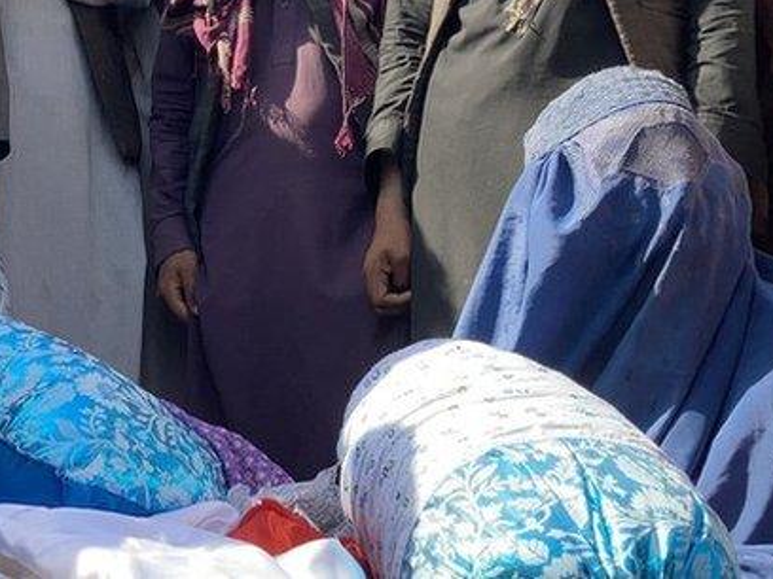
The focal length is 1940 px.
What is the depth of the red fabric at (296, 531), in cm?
193.1
